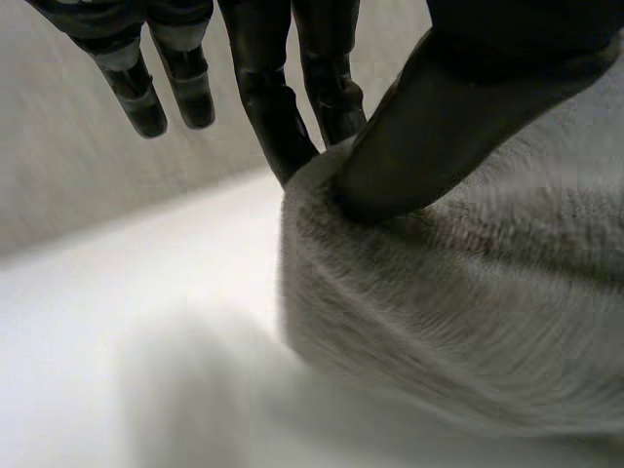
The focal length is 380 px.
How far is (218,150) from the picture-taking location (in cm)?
65.2

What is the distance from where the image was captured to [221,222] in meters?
0.531

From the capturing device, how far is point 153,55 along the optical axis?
55.8 centimetres

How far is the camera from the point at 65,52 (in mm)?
503

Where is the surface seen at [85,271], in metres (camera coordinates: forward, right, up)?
(0.477, -0.286, -0.043)

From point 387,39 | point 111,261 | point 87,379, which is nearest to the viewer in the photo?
point 87,379

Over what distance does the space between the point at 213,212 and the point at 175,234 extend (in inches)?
2.97

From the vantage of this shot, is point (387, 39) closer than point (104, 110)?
No

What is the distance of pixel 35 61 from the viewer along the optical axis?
0.489m

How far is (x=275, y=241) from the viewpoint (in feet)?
1.445

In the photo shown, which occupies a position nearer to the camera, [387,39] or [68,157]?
[68,157]

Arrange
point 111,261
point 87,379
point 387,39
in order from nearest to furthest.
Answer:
point 87,379 < point 111,261 < point 387,39

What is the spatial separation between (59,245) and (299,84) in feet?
1.560

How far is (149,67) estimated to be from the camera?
560mm

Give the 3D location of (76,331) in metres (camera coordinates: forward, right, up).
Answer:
(0.351, -0.218, -0.088)

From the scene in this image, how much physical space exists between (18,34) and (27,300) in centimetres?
33.0

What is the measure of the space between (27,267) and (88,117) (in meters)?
0.226

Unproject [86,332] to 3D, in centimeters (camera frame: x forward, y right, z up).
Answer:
(34.5, -20.6, -8.7)

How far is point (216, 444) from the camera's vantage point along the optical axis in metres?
0.216

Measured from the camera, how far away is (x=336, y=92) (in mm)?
146

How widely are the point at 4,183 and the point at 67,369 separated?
0.345 meters

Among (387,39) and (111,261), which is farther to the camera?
(387,39)

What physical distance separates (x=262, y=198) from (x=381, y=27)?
0.455 metres
